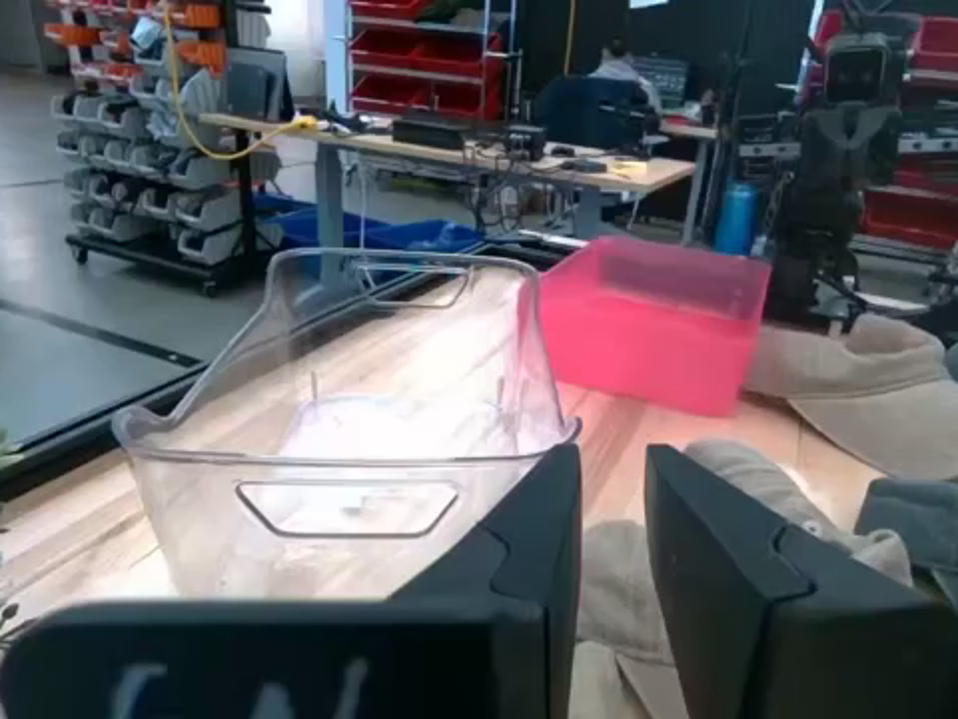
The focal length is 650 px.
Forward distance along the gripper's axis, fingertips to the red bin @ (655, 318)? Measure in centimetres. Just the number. 37.5
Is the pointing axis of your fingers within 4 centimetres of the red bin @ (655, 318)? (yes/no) No
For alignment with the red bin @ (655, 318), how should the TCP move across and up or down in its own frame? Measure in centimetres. right: 6.3, down: 7.8
